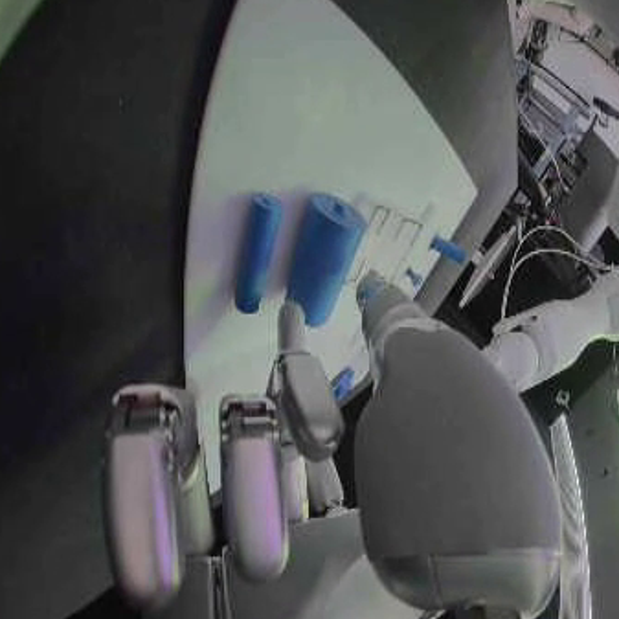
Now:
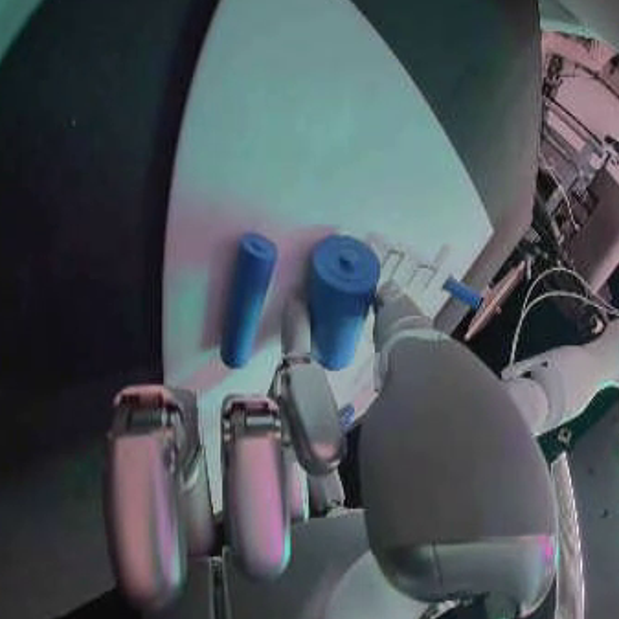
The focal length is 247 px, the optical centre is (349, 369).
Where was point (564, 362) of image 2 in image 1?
[554, 316]
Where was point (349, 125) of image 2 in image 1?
[338, 102]
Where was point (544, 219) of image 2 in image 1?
[531, 181]
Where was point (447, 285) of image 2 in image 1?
[434, 244]
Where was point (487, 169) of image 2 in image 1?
[466, 133]
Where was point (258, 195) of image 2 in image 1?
[266, 163]
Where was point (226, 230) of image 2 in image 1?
[241, 192]
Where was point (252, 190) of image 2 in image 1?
[262, 158]
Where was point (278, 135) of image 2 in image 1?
[281, 113]
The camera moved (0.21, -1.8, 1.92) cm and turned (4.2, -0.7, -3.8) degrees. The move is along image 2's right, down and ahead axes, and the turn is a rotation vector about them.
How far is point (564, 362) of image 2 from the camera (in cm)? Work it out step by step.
In image 1: (554, 316)
Lens distortion: too large to triangulate
Depth by eye ≈ 33.7 cm
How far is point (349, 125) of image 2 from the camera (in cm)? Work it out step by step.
In image 1: (338, 102)
Lens distortion: too large to triangulate
Depth by eye ≈ 8.0 cm
